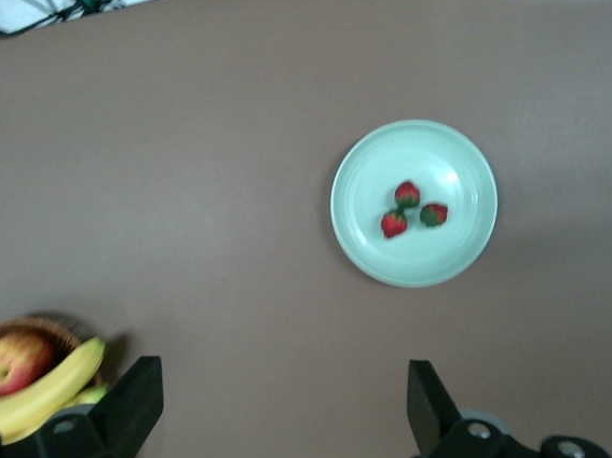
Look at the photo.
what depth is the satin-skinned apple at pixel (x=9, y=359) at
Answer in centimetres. 50.1 cm.
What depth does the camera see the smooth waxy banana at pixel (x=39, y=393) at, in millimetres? 485 mm.
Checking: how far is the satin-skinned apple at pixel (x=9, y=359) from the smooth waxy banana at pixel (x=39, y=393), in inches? 2.3 in.
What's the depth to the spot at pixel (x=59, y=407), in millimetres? 493 mm.
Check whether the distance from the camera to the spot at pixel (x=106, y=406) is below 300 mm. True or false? True.
